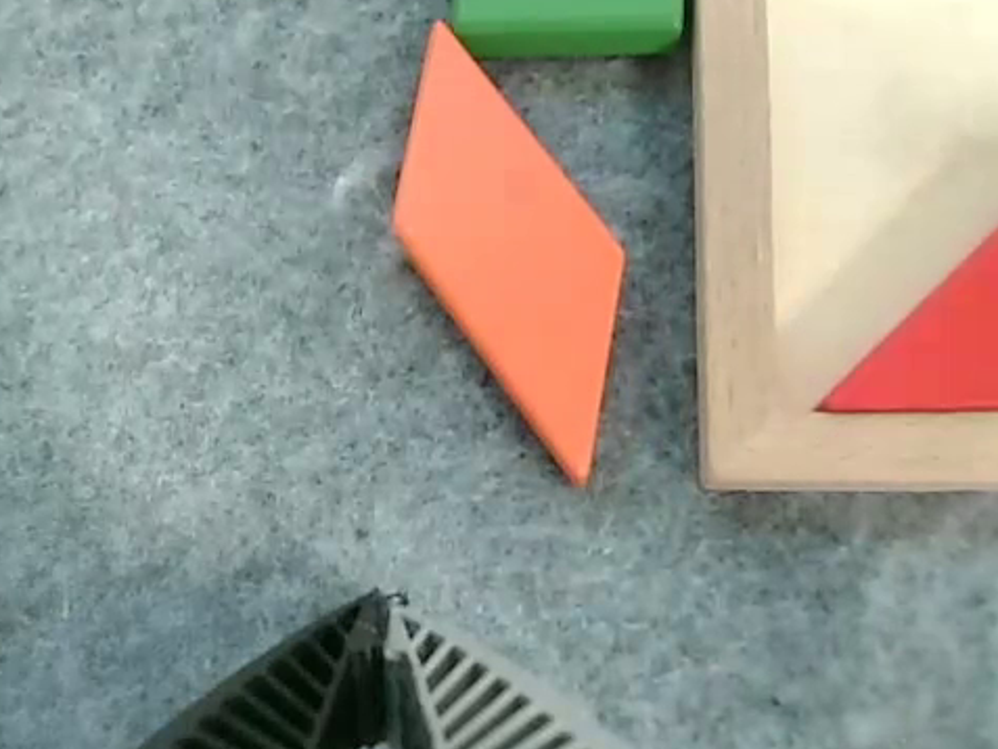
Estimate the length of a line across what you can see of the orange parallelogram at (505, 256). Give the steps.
Physical size ≈ 2.5 cm
Opposite edges: (442, 303), (584, 199)
Apparent size = √((584 - 442)² + (303 - 199)²) = 176 px
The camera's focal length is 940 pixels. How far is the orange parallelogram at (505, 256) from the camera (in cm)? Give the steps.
Depth = focal length · physical size / apparent size = 940 · 2.5 / 176 = 13.4 cm
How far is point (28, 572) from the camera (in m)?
0.15
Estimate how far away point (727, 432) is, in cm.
12.8
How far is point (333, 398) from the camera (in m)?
0.15
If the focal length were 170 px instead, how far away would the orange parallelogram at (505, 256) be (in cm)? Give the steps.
Depth = focal length · physical size / apparent size = 170 · 2.5 / 176 = 2.4 cm
